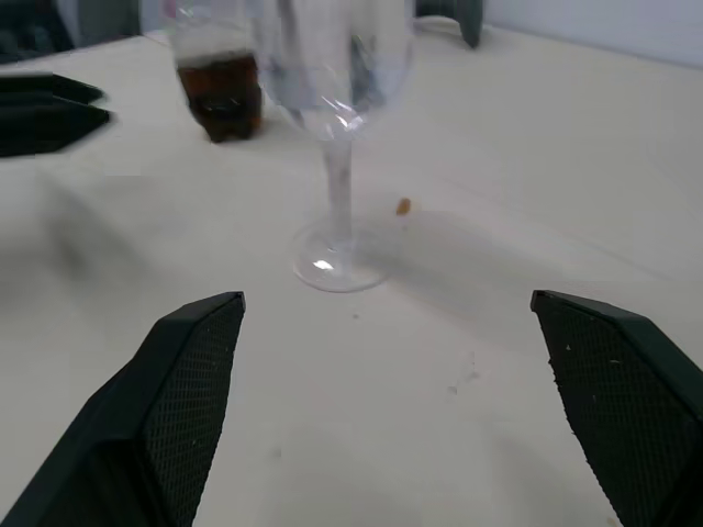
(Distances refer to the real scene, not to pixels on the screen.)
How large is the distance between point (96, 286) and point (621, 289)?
1.036 ft

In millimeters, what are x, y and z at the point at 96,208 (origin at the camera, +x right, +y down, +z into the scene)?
(-189, -43, 331)

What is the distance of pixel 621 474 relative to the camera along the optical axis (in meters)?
0.071

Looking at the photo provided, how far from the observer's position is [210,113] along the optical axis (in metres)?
0.371

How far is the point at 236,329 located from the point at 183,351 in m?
0.031

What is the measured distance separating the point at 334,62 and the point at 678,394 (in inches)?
6.63

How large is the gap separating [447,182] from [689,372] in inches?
11.26

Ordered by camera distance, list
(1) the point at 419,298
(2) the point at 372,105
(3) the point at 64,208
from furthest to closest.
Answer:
(3) the point at 64,208 → (1) the point at 419,298 → (2) the point at 372,105

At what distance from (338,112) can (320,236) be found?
112 mm

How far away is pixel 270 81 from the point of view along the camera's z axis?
0.199 metres

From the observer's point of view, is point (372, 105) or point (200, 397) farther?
point (372, 105)

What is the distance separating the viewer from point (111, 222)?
0.318 m

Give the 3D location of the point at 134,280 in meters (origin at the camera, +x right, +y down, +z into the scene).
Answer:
(-0.131, 0.010, 0.273)

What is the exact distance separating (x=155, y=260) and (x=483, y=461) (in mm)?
228

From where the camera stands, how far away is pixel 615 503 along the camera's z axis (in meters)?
0.073

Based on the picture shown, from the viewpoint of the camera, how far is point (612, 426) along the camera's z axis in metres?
0.073

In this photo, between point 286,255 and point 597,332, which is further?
point 286,255

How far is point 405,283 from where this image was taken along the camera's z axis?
0.261 metres

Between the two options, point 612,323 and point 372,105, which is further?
point 372,105

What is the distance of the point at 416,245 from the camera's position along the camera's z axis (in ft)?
0.935

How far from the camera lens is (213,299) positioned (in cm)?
9.6

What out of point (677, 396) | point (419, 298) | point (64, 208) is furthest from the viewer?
point (64, 208)

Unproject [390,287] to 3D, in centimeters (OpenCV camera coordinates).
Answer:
(2.8, 1.4, 26.0)
